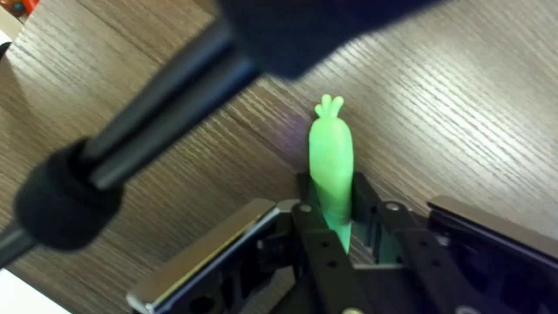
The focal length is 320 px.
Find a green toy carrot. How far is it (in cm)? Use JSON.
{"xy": [331, 150], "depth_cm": 15.7}
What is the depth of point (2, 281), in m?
0.185
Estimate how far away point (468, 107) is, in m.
0.168
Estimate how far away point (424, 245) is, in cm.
9.6
